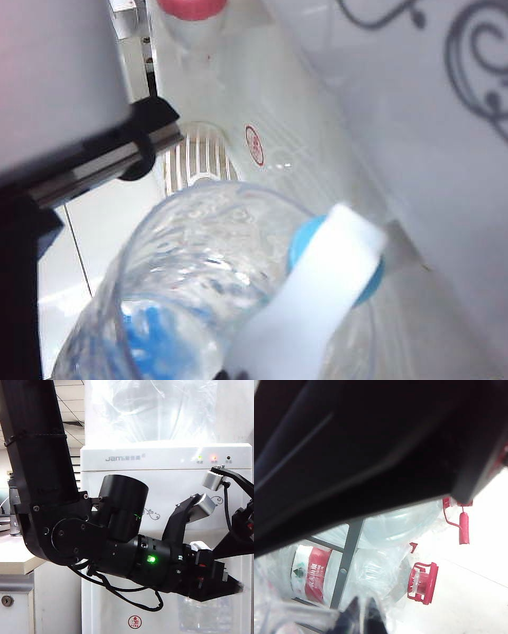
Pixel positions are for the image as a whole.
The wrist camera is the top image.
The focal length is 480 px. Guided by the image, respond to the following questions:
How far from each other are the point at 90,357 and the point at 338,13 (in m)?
0.103

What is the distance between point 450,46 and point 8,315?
0.099m

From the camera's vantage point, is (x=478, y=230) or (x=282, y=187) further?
(x=282, y=187)

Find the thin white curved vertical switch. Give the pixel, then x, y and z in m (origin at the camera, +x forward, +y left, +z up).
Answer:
[299, 330], at (0.093, -0.009, -0.027)

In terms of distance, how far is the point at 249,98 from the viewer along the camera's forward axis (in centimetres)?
29.3

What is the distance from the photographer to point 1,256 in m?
0.102

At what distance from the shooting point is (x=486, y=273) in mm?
71

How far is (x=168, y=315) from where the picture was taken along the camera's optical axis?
0.180 m

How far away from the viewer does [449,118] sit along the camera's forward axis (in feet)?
0.219

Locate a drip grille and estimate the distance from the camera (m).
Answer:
(193, 151), 0.357 m

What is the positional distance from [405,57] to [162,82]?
10.61 inches

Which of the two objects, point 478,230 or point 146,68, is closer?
point 478,230

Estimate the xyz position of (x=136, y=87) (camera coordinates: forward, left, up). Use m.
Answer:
(0.531, 0.129, 0.113)

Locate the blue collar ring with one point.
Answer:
(303, 240)

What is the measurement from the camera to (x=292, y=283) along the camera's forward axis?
97mm

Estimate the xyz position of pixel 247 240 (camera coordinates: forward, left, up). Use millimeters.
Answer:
(167, 2, -18)

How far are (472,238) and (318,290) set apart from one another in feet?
0.113

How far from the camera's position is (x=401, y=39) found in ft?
0.230

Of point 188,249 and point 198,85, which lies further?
point 198,85

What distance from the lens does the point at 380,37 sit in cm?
7.4
